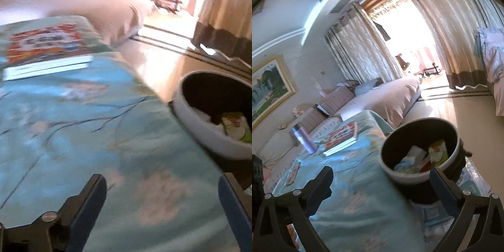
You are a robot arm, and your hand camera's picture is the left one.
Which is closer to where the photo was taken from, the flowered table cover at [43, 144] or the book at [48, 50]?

the flowered table cover

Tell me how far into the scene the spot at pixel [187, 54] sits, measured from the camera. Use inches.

roughly 65.3 in

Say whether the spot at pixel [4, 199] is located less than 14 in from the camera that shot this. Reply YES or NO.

YES

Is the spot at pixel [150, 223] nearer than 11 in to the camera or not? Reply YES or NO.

YES

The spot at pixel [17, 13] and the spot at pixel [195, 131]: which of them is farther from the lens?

the spot at pixel [17, 13]

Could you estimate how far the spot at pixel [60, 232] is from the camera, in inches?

roughly 2.9 in

